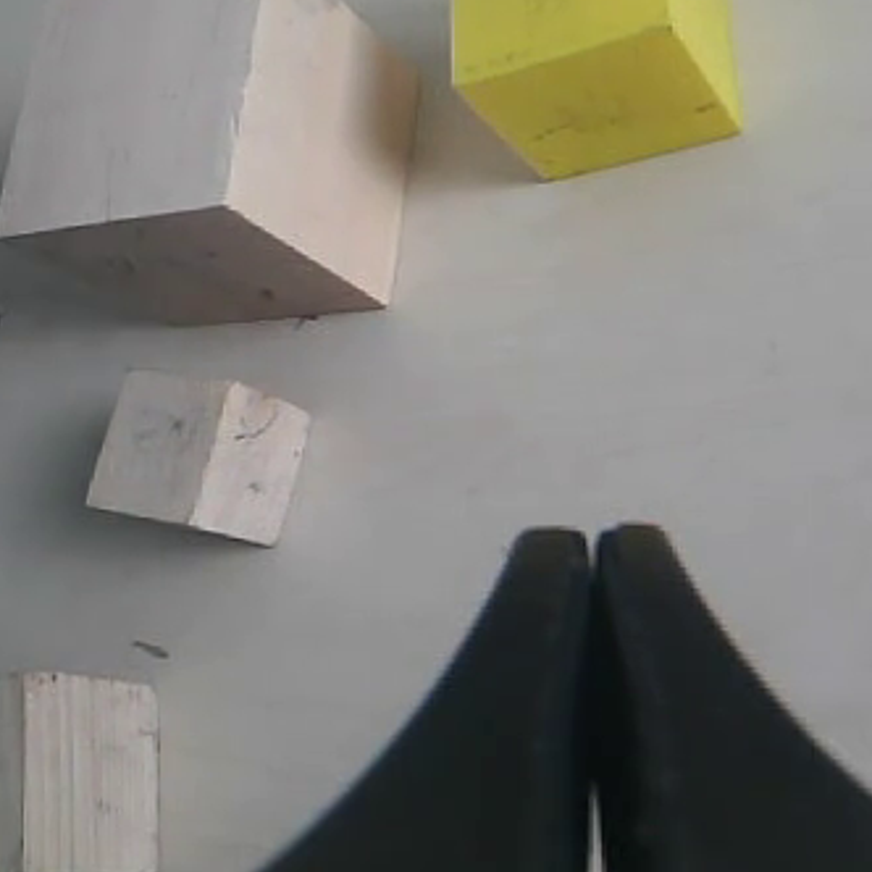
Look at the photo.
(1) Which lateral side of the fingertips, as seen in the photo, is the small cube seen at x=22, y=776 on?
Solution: left
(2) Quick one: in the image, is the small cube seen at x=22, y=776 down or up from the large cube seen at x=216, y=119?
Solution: down
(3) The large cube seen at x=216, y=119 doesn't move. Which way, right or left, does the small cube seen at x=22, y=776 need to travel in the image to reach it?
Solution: right
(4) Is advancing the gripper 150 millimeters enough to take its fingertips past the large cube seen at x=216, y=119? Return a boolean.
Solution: false
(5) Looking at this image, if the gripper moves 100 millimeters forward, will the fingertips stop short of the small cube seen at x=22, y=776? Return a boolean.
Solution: true
